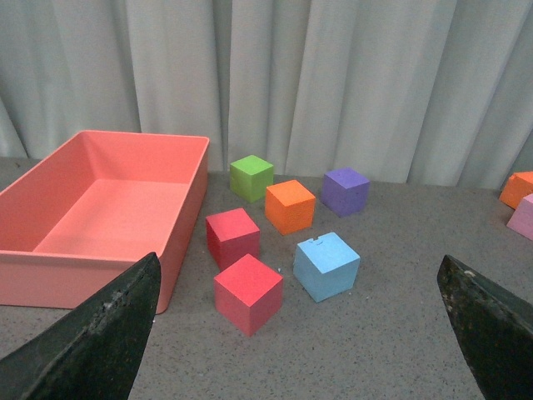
Is the pink cube @ (248, 289) still farther away than 31 centimetres along the line the tool tip is pointing? Yes or no?
Answer: no
Lateral offset, tool tip to the pink cube @ (248, 289)? Report lengths in cm. Roughly is fine. Reply in plain English.
Answer: 3 centimetres to the left or so.
In the image seen by the wrist camera, must the arm shift upward or downward to aim at the pink cube @ (248, 289)? Reply in plain English.
Answer: Shift down, then it points at the pink cube @ (248, 289).
